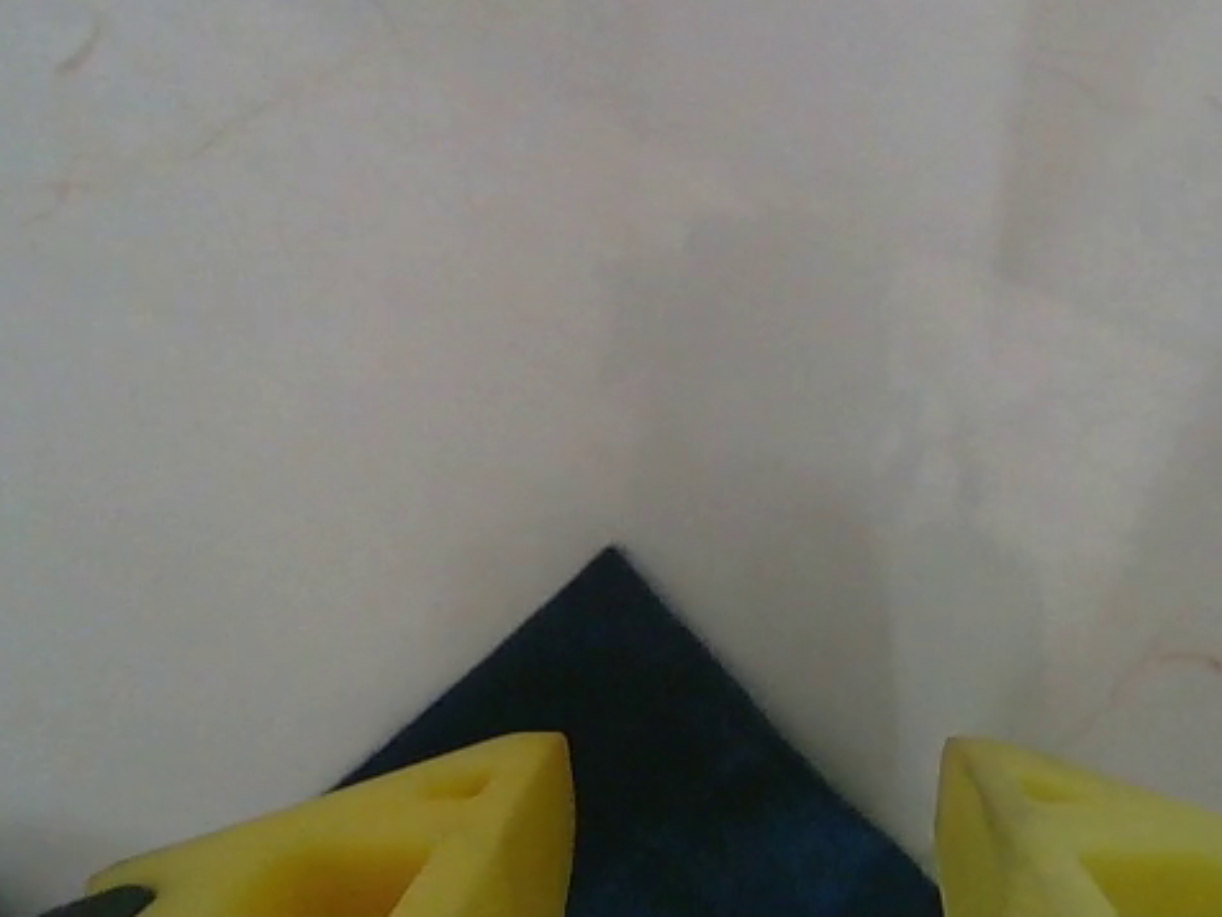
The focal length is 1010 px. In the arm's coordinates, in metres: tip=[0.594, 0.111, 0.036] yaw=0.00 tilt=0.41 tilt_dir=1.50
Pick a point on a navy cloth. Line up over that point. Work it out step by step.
Navy cloth: pixel (740, 902)
Where the gripper would land: (756, 749)
Error right in the image ≈ -0.002 m
Error up in the image ≈ -0.016 m
Image right, in the arm's axes = (cos(yaw), sin(yaw)) = (cos(0.00), sin(0.00)) = (1.000, 0.000)
Image up, in the arm's axes = (-sin(yaw), cos(yaw)) = (0.000, 1.000)
Move = error right · image right + error up · image up = -0.002 · (1.000, 0.000) + (-0.016) · (0.000, 1.000) = (-0.002, -0.016) m
New position = tip + move = (0.594, 0.111) + (-0.002, -0.016) = (0.592, 0.095) m
Length of the move = √((-0.002)² + (-0.016)²) = 0.016 m
Already lined up (within 0.02 m)? 0.016 < 0.02, so yes
